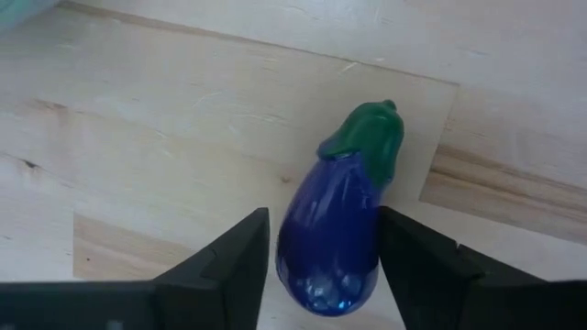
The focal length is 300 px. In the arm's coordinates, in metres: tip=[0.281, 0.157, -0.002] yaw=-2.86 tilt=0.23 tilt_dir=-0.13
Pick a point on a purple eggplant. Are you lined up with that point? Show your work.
Purple eggplant: at (341, 232)
Spot straight below the gripper: (323, 217)
Error right in the picture ~ 0.007 m
Error up in the picture ~ 0.003 m
Picture right, in the arm's axes = (cos(yaw), sin(yaw)) = (cos(-2.86), sin(-2.86)) = (-0.961, -0.278)
Picture up, in the arm's axes = (-sin(yaw), cos(yaw)) = (0.278, -0.961)
Move = error right * picture right + error up * picture up = 0.007 * (-0.961, -0.278) + 0.003 * (0.278, -0.961) = (-0.006, -0.005) m
Goal = tip + move = (0.281, 0.157) + (-0.006, -0.005) = (0.275, 0.152) m
Distance to move = sqrt((-0.006)**2 + (-0.005)**2) = 0.008 m
Lined up (within 0.02 m)? 0.008 < 0.02, so yes
